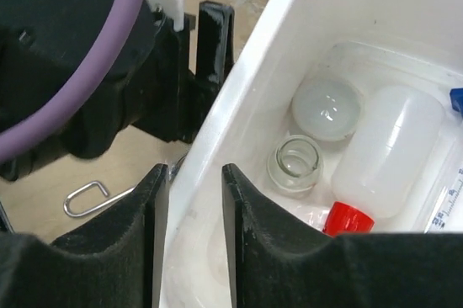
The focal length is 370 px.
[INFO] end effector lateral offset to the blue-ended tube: Right by 232 millimeters
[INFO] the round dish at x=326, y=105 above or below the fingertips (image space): Above
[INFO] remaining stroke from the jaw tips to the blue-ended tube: 99 millimeters
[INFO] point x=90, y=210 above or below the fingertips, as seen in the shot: Below
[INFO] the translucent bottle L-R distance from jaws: Right by 156 millimeters
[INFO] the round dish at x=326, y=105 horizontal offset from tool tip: Right by 121 millimeters
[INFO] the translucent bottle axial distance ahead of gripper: 94 millimeters
